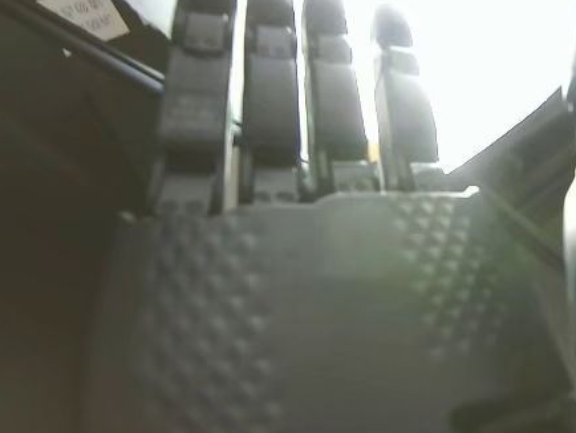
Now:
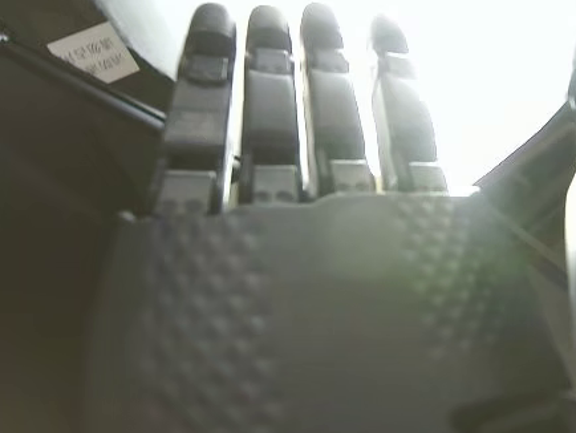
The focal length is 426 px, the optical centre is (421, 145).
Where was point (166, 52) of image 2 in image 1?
[159, 3]
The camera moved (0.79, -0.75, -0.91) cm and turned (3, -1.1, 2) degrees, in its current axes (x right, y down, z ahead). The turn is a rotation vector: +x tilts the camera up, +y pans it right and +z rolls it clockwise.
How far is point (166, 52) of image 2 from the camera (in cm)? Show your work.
In image 1: (159, 3)
Lens distortion: too large to triangulate
Estimated depth ≈ 30.3 cm
